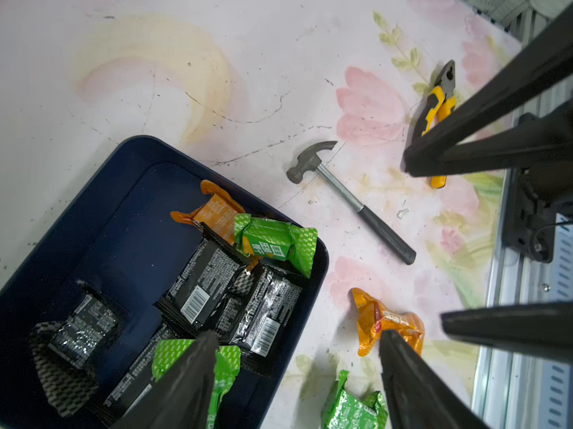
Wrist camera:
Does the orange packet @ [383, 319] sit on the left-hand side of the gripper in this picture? no
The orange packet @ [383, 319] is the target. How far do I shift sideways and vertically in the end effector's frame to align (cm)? right: 8.1, down: 10.3
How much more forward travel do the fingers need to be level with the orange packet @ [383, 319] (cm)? 9.8
